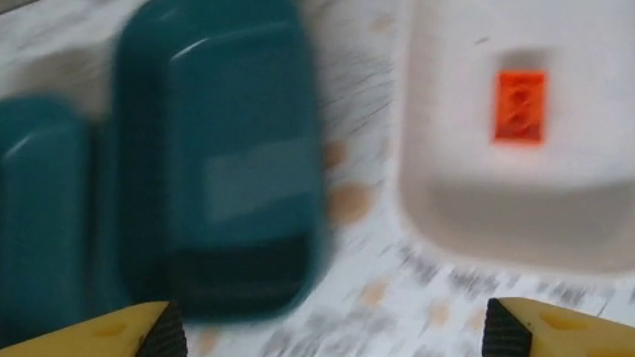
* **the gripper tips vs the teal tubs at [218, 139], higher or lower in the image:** lower
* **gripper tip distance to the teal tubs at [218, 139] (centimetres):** 35.0
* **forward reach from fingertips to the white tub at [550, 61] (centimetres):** 27.0
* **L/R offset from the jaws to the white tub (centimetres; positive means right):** 15.3
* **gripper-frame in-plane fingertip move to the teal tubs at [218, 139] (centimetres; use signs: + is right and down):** [-8.9, 12.0]
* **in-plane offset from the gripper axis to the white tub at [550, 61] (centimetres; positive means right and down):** [15.3, 3.9]
